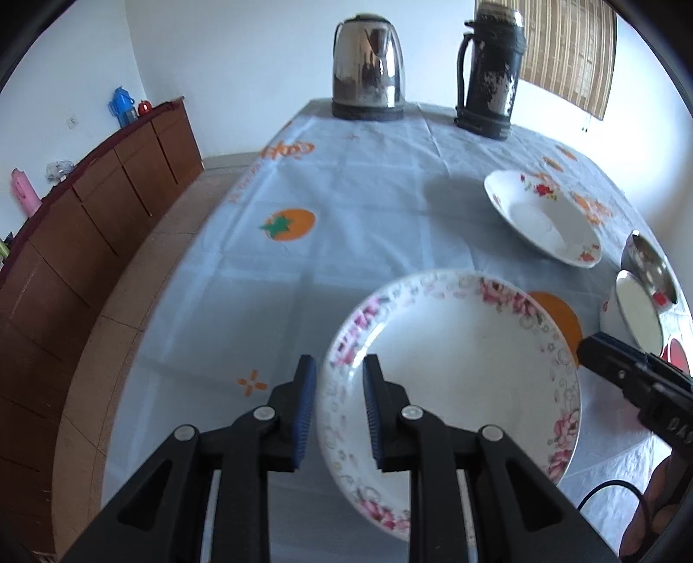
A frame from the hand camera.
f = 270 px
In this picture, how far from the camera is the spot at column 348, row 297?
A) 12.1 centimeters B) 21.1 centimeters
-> B) 21.1 centimeters
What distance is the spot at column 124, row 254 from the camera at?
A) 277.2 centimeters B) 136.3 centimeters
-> B) 136.3 centimeters
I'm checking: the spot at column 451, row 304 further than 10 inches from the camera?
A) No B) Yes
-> A) No
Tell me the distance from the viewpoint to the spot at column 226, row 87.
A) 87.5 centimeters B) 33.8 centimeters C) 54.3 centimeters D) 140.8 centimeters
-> D) 140.8 centimeters
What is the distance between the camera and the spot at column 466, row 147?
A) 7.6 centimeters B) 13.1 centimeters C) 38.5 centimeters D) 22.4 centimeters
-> C) 38.5 centimeters
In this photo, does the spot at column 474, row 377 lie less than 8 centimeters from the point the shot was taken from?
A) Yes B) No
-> B) No
